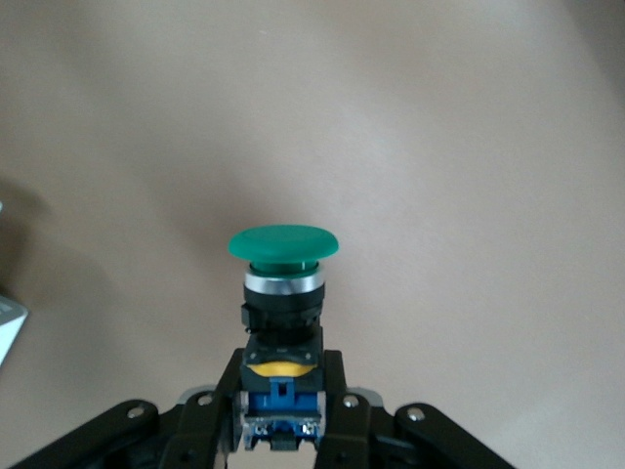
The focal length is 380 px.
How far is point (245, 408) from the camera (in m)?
0.133
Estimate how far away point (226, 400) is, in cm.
12.2
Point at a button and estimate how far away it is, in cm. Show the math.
Position in the image: (284, 248)
Opposite edges: (229, 250), (336, 250)
Size in the image = 336 - 229 = 107 px
Real size ≈ 3.5 cm
Depth = focal length * real size / size in the image = 380 * 3.5 / 107 = 12.4 cm
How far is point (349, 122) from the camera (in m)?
0.337
